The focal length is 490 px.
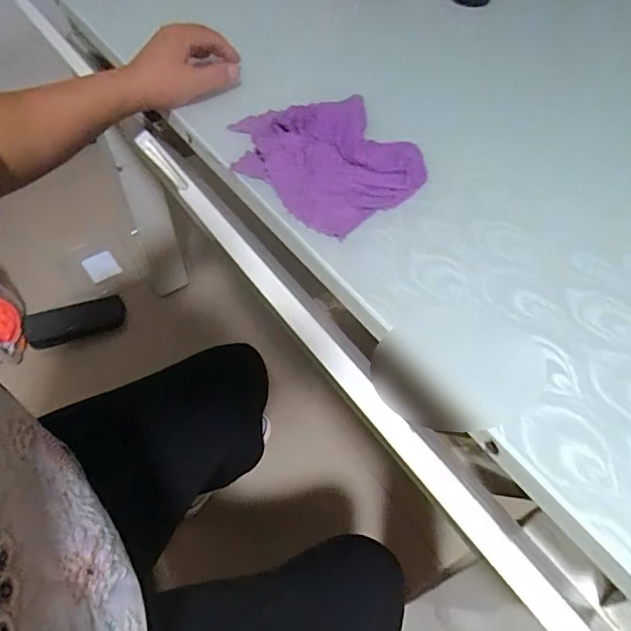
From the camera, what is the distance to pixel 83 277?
136.1 centimetres

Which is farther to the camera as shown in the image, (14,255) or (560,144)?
(14,255)

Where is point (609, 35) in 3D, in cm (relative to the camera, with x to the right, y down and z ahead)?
(44.6, -42.6, 74.0)

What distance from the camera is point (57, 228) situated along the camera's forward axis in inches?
52.48

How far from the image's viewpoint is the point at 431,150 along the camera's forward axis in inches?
46.47

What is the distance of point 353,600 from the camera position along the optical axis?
1.702 ft

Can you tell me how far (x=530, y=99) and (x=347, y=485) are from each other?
2.709ft

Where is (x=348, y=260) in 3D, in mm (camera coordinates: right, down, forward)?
(26, -44, 385)

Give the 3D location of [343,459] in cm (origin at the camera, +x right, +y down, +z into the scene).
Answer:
(5.7, 29.9, 103.6)

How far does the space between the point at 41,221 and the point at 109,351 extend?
1.308 feet

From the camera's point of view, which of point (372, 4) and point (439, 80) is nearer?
point (372, 4)

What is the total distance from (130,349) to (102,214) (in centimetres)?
37.9

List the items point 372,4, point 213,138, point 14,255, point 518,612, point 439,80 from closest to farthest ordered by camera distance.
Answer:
point 213,138
point 372,4
point 518,612
point 439,80
point 14,255

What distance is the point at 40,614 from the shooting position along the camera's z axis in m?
0.248

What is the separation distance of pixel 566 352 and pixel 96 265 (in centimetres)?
130.2

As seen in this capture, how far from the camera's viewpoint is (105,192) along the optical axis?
4.274 ft

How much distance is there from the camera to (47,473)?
29.6cm

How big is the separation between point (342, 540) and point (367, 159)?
1.386ft

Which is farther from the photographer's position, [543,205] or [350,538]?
[543,205]

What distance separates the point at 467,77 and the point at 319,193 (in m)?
0.653

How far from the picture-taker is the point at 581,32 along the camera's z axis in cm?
72.3

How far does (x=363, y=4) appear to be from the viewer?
2.473 ft

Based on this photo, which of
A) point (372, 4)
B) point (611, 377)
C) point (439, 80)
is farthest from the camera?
point (439, 80)
